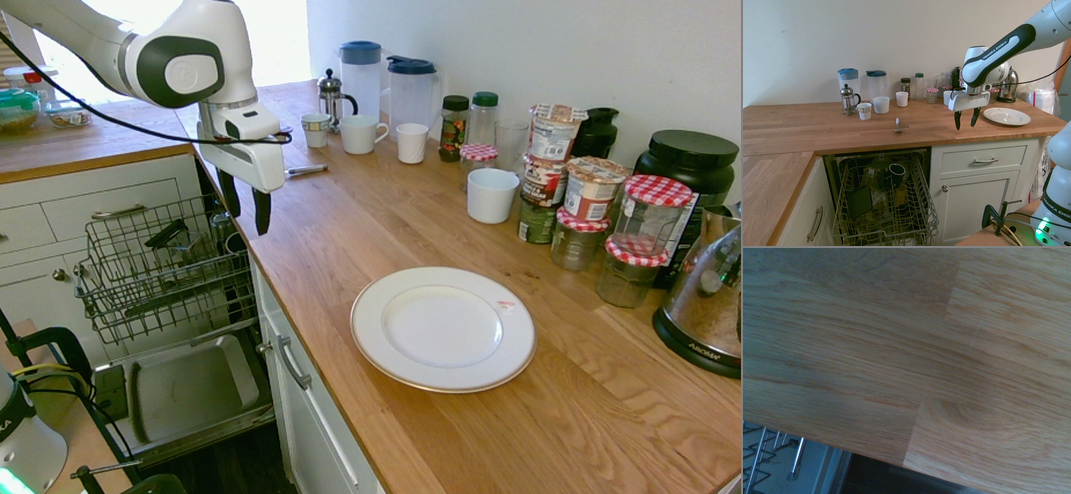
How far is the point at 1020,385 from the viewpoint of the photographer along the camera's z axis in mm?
220

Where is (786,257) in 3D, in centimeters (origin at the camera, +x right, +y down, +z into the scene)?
(-8.6, -7.8, 22.2)

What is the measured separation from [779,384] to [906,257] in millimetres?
126

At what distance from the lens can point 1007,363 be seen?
220mm

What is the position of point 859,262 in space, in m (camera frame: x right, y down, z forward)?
(-0.034, -0.075, 0.222)

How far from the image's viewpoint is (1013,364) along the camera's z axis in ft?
0.721

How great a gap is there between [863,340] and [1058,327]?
0.138 metres

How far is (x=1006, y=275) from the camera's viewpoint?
8.72 inches

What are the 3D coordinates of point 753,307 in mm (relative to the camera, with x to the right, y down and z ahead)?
(-108, -43, 220)

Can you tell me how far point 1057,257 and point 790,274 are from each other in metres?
0.189

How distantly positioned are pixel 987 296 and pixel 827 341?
0.117 metres

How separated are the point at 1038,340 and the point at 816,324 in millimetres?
156

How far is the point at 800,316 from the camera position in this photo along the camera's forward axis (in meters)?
0.220

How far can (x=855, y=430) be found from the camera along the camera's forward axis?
0.719 feet

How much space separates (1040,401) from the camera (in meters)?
0.220

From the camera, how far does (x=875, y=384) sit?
8.63 inches

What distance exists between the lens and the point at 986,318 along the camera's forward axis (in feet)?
0.723

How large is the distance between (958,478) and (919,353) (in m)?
0.092
